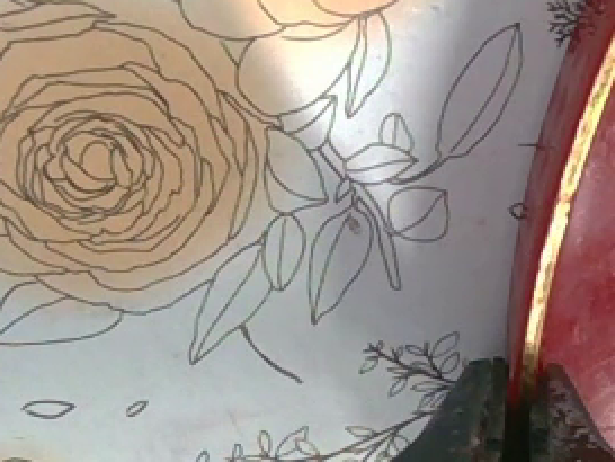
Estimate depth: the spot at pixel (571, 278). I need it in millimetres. That's 137 mm.
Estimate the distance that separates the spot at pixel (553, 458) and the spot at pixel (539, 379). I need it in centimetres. 2.8 cm
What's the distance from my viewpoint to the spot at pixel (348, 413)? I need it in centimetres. I'd say 15.0 cm.
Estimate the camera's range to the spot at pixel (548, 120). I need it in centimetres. Somewhere near 13.3 cm.
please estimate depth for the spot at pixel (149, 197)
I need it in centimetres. About 13.2 cm.
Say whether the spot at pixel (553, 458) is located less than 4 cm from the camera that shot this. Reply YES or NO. NO
